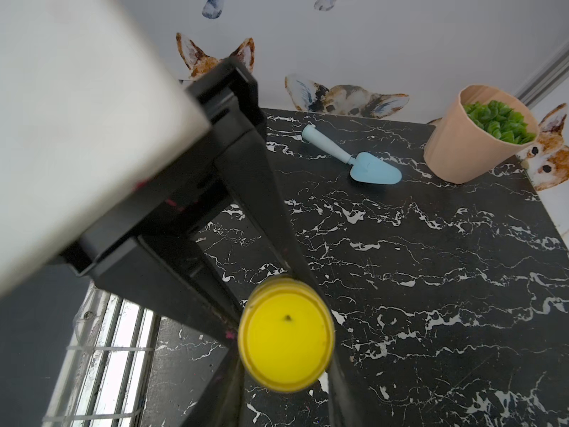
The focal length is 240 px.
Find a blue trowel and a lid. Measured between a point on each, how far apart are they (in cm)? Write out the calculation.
Blue trowel: pixel (361, 163), depth: about 44.8 cm
Lid: pixel (287, 333), depth: about 8.0 cm
Gap across the image: about 19.1 cm
Depth gap = 44.8 - 8.0 = 36.8 cm
Distance = sqrt(gap across the image^2 + depth gap^2) = sqrt(19.1^2 + 36.8^2) = 41.5 cm
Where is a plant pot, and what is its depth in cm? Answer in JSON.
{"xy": [479, 148], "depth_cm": 37.8}
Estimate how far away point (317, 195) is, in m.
0.418
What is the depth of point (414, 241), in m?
0.404
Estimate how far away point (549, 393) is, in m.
0.329
